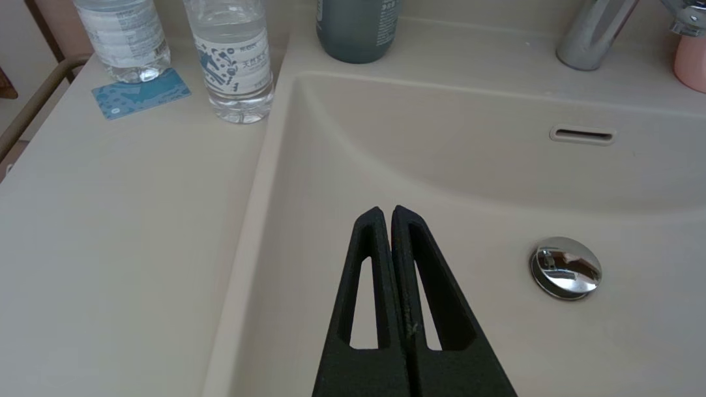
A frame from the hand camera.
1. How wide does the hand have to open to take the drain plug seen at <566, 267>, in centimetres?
Somewhere near 6.7 cm.
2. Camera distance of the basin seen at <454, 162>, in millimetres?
Roughly 450 mm.
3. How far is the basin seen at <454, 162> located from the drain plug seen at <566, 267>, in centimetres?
Roughly 15.7 cm in a straight line.
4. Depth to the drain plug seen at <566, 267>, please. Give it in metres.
0.425 m or so.
